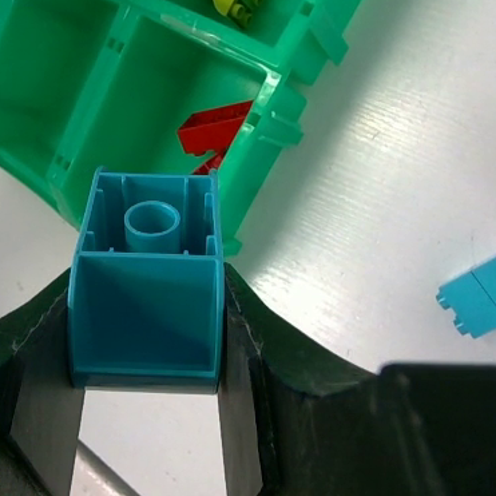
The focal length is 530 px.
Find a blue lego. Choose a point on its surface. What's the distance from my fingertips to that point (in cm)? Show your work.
Where the fingertips would meet: at (153, 272), depth ≈ 14.9 cm
Blue lego: at (145, 300), depth ≈ 12.5 cm
Ahead = object depth - fingertip depth = 12.5 - 14.9 = -2.4 cm
Right of the fingertips ≈ -0.1 cm
Down from the fingertips ≈ 0.4 cm
Total distance = sqrt(ahead^2 + right^2 + down^2) = sqrt((-2.4)^2 + (-0.1)^2 + 0.4^2) = 2.4 cm
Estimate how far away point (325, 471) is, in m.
0.05
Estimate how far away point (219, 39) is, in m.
0.30
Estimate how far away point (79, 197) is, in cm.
38.7
